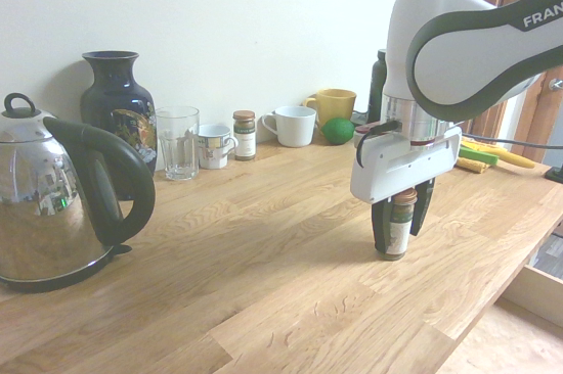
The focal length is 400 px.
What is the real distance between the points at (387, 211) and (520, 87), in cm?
22.1
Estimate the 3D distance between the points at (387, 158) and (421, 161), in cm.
7.6
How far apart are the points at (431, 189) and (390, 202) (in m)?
0.10
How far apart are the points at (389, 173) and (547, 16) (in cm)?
24.3
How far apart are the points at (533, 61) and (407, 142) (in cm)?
20.1
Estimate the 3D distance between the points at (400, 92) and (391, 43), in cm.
6.0
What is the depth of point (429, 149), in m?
0.55
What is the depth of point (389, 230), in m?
0.56
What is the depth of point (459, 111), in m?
0.37
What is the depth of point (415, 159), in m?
0.53
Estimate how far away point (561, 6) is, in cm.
29.9
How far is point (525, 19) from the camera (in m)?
0.31
